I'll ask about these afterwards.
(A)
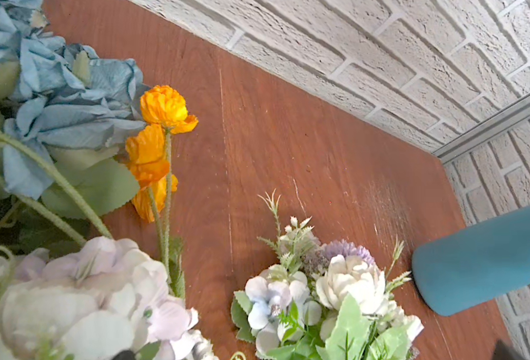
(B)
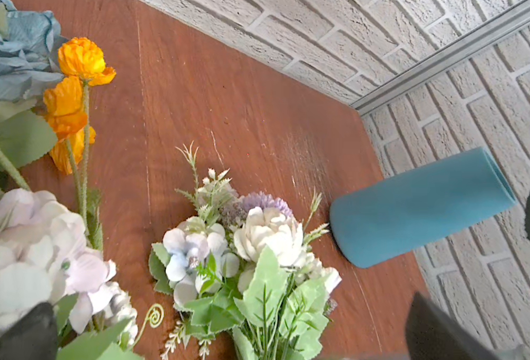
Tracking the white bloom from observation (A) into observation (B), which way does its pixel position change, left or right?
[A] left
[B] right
A
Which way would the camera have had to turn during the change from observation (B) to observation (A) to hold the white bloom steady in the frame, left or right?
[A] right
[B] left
A
